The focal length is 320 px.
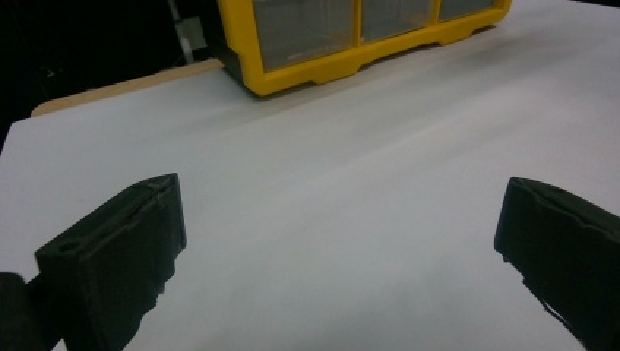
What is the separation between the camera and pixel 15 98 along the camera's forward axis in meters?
1.077

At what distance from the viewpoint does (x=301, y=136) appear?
0.282 meters

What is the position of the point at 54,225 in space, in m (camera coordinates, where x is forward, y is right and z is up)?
(0.220, -0.178, -0.035)

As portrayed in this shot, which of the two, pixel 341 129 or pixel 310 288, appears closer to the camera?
pixel 310 288

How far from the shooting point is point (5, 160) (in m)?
0.284

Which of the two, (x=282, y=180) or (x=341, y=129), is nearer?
(x=282, y=180)

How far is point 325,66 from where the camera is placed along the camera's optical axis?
34.1 cm

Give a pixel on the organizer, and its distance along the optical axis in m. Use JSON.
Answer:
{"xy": [366, 28], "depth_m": 0.356}

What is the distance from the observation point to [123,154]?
279mm

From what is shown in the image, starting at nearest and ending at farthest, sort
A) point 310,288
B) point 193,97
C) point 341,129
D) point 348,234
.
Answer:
1. point 310,288
2. point 348,234
3. point 341,129
4. point 193,97

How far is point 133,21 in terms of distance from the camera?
140.1cm

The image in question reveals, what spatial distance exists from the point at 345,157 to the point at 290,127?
6.6 centimetres

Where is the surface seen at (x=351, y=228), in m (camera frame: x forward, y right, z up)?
(0.201, 0.026, -0.034)

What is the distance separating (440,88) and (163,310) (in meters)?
0.314

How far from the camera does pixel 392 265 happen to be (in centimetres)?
17.9

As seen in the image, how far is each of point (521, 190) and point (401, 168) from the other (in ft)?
0.528

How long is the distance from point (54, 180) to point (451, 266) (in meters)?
0.302

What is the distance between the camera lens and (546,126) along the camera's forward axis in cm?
26.8
